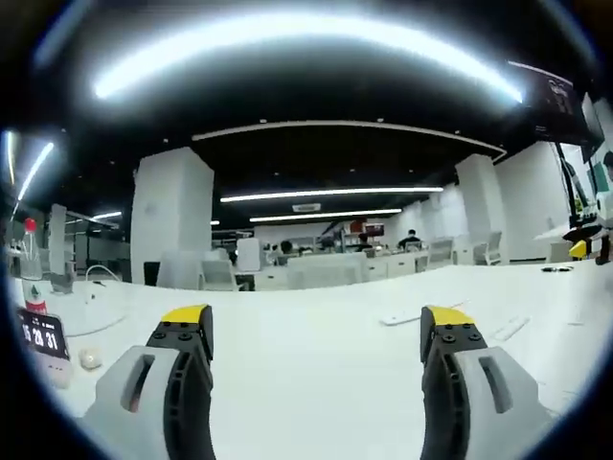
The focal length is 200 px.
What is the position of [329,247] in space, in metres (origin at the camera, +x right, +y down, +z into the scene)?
(0.339, 0.516, 4.693)

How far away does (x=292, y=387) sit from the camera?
0.207 m

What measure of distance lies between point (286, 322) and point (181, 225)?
2755 millimetres

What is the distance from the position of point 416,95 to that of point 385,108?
0.519 m

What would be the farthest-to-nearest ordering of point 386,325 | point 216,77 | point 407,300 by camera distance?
point 216,77
point 407,300
point 386,325

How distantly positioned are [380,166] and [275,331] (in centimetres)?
415.1

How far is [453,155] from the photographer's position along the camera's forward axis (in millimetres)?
3526

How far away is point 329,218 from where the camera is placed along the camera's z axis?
198.64 inches

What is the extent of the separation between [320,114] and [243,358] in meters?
2.932

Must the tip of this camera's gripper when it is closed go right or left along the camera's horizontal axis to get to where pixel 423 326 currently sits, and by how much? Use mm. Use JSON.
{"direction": "right", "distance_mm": 65}

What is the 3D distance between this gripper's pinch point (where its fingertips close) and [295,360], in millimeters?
249

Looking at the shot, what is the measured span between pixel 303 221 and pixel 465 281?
4.417 metres

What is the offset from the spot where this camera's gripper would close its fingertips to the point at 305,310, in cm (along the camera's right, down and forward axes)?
(-2.9, 23.9, 52.1)

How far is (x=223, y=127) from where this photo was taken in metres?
2.580

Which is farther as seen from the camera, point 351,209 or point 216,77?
point 351,209

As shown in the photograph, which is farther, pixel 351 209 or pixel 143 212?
pixel 351 209

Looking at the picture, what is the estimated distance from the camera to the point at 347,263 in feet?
3.710

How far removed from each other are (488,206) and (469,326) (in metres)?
4.647

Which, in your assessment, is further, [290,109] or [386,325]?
[290,109]

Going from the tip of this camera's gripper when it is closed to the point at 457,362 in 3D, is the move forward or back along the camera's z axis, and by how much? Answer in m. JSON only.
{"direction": "back", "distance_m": 0.076}

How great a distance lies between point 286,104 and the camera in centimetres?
236.5

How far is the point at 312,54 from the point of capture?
160.2 centimetres

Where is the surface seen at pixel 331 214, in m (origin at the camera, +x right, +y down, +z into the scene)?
(0.438, -0.282, 5.085)

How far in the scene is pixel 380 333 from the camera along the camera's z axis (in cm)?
37.2

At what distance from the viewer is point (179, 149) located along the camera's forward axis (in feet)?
8.867

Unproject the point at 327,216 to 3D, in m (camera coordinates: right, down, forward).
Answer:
(0.313, -0.231, 5.008)

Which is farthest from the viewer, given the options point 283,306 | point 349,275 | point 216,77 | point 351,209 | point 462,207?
point 351,209
